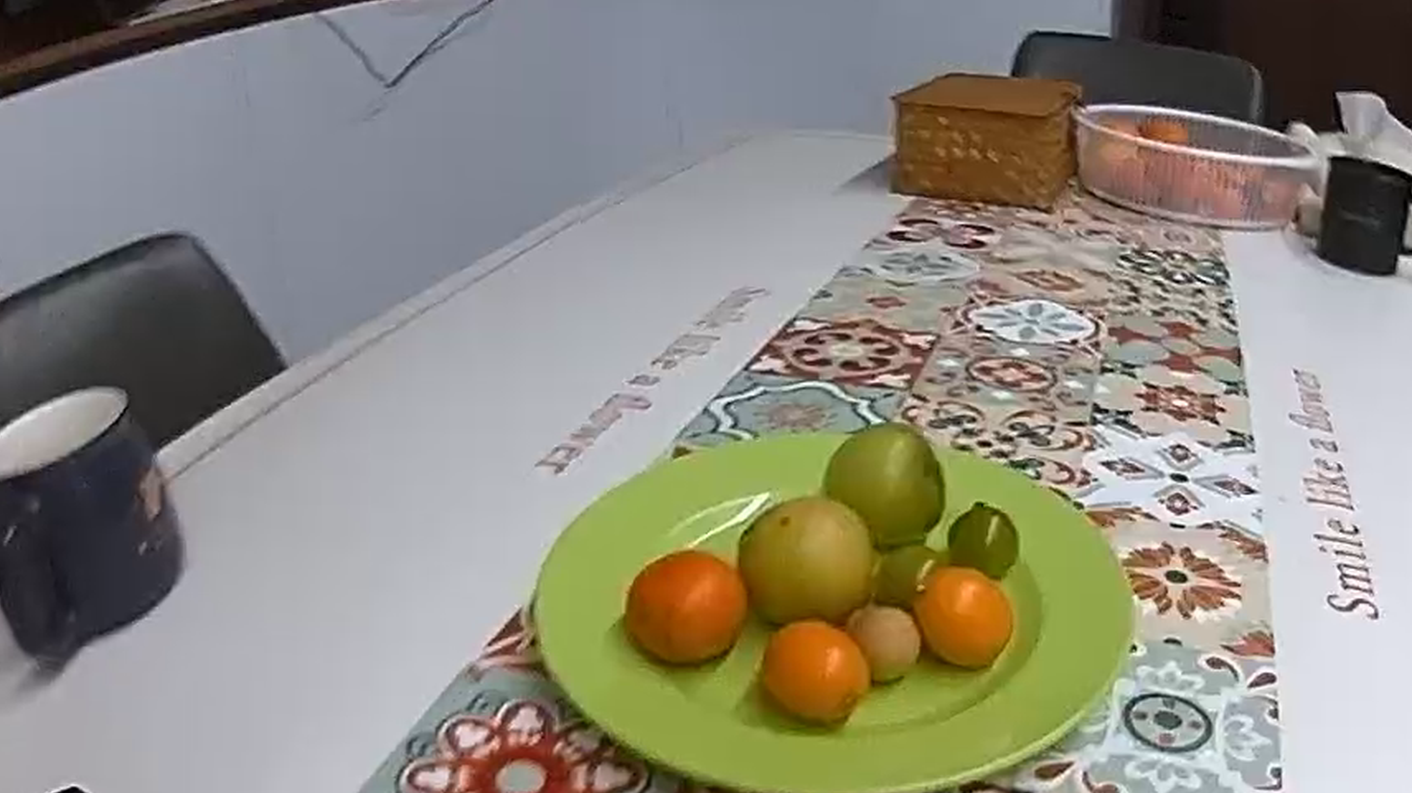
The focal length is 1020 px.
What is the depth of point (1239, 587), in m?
0.40
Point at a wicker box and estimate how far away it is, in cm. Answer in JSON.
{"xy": [978, 139], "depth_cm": 88.5}
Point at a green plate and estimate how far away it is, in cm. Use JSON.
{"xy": [942, 727], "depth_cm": 31.9}
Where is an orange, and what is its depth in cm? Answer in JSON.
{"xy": [687, 600], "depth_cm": 33.8}
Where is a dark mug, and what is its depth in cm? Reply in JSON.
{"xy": [91, 548], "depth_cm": 35.1}
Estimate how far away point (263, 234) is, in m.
1.09
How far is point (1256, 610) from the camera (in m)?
0.39
